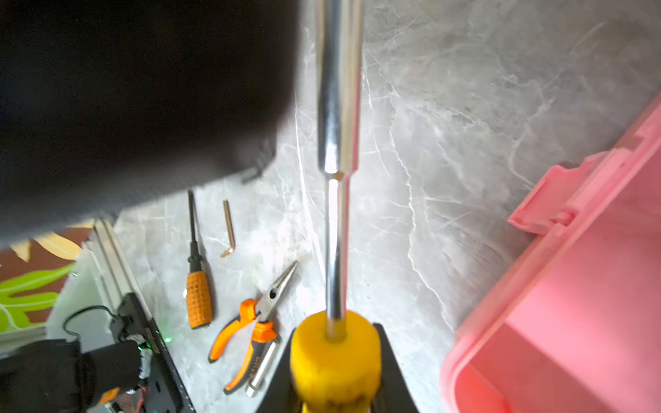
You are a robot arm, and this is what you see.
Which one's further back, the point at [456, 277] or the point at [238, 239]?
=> Probably the point at [238, 239].
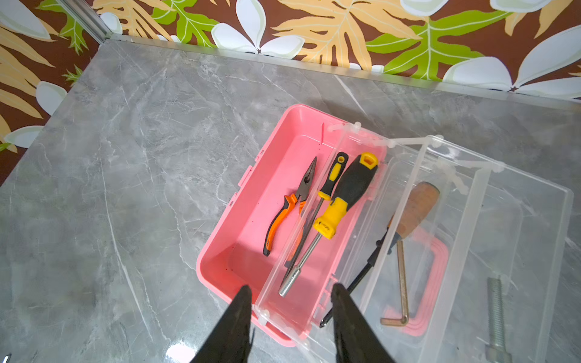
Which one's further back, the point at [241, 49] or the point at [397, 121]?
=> Probably the point at [241, 49].
